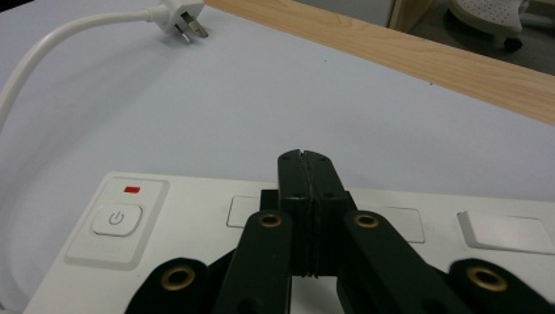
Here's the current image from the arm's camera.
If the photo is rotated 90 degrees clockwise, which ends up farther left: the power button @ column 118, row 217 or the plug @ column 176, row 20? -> the power button
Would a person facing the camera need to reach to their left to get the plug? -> no
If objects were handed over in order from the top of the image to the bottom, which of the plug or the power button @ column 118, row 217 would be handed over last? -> the power button
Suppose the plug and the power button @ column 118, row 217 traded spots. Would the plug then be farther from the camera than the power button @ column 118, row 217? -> no
